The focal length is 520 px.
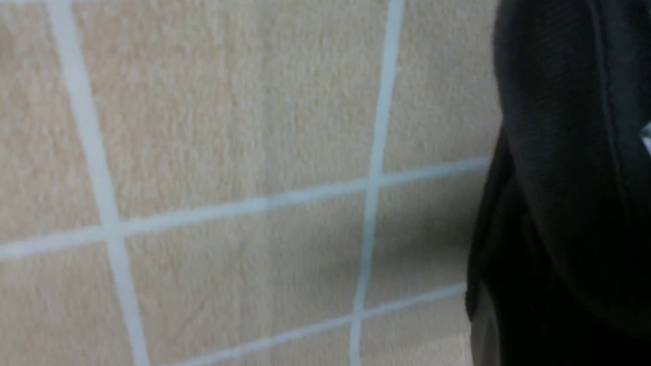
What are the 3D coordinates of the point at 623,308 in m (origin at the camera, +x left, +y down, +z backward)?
(-0.058, 0.025, -0.101)

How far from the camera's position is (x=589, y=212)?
0.11 m

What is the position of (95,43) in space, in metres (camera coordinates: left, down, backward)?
(0.032, -0.020, -0.075)

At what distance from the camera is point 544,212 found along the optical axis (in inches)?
4.35

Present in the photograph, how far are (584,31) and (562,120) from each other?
18 millimetres

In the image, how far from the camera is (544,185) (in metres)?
0.11

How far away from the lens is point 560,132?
0.11 meters

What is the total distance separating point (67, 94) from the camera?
78mm

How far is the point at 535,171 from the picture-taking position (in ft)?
0.36

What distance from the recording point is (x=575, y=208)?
0.11 meters

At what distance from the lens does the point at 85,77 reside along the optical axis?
3.05 inches

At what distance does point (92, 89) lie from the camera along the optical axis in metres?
0.08

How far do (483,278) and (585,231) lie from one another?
0.077ft

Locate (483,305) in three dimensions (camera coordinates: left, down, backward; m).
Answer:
(-0.033, 0.026, -0.110)

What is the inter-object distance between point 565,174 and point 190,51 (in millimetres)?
79
